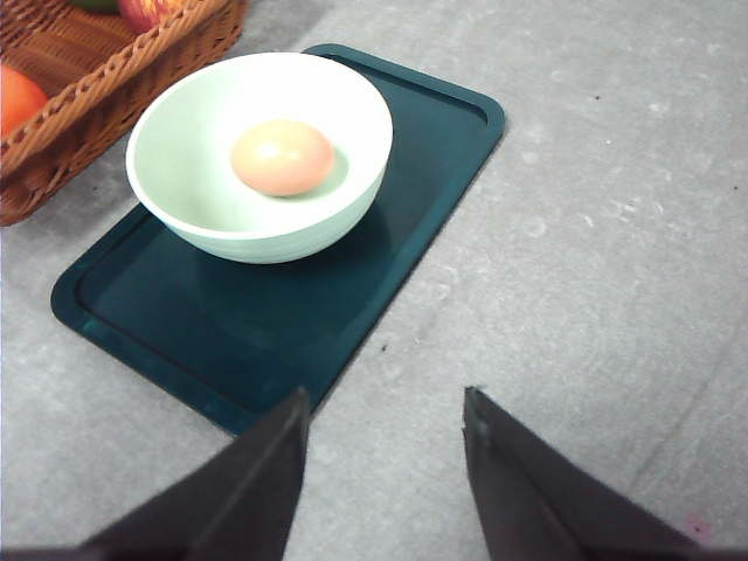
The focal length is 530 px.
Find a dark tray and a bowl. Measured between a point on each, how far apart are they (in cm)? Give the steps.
Dark tray: at (227, 333), depth ≈ 27.5 cm
Bowl: at (180, 174), depth ≈ 28.4 cm
Offset in the image plane ≈ 8.9 cm
Depth offset = 28.4 − 27.5 = 0.9 cm
Total distance = √(offset in the image plane² + depth offset²) = √(8.9² + 0.9²) = 8.9 cm
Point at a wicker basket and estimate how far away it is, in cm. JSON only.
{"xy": [99, 73], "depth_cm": 29.7}
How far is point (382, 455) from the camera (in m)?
0.245
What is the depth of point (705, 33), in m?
0.404
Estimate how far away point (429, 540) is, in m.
0.226
